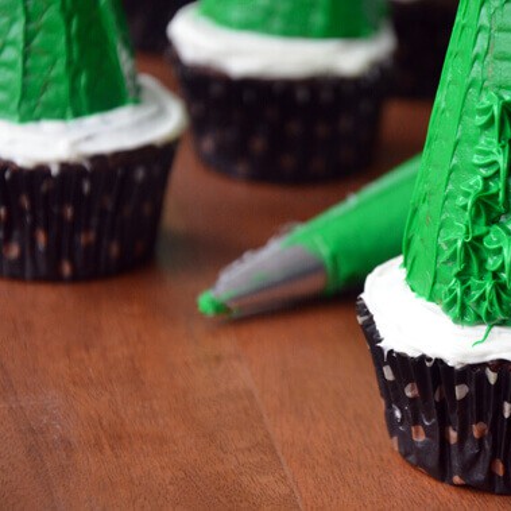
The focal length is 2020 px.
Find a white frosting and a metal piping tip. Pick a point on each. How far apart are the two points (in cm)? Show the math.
White frosting: pixel (502, 341), depth ≈ 43.3 cm
Metal piping tip: pixel (264, 282), depth ≈ 52.8 cm
Gap across the image ≈ 5.8 cm
Depth gap = 52.8 - 43.3 = 9.5 cm
Straight-line distance = sqrt(gap across the image^2 + depth gap^2) = sqrt(5.8^2 + 9.5^2) = 11.1 cm
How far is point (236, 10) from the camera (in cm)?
58.9
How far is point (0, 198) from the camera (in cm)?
52.7
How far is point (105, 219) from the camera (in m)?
0.538
